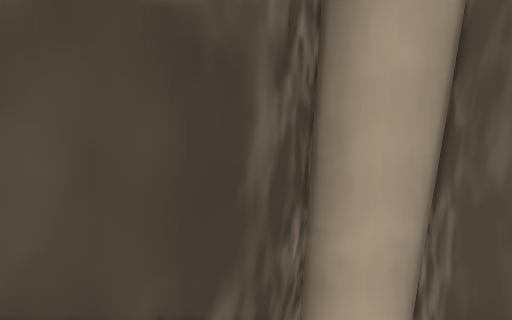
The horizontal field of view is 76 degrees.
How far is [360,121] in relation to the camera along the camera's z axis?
268 mm

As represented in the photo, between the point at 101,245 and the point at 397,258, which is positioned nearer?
the point at 101,245

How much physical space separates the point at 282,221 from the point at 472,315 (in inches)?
4.27

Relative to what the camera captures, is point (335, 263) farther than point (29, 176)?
Yes

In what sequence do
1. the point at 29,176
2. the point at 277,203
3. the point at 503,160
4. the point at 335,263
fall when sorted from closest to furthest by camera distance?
the point at 29,176
the point at 503,160
the point at 277,203
the point at 335,263

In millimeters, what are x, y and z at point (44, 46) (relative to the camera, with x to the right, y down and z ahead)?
(-33, -18, 51)

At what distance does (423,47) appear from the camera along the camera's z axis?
241 millimetres

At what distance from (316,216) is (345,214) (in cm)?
2.6

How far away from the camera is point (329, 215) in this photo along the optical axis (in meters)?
0.296

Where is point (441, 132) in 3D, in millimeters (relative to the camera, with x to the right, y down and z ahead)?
(142, -21, 250)

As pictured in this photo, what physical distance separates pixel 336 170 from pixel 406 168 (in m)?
0.056

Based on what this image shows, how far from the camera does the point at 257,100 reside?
0.144 metres

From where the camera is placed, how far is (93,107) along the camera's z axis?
6.1cm

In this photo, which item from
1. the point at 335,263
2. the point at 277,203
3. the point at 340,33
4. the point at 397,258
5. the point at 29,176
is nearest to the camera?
the point at 29,176

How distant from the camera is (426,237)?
0.882ft

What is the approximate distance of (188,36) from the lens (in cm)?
8.8

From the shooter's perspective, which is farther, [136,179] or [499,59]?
[499,59]

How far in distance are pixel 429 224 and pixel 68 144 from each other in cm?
27.4

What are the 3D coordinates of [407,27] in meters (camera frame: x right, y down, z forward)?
(0.112, -0.098, 0.242)

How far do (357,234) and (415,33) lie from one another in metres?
0.170

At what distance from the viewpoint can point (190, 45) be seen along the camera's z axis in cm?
8.9

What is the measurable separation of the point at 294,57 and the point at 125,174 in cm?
15.1

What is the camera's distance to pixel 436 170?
0.257 metres
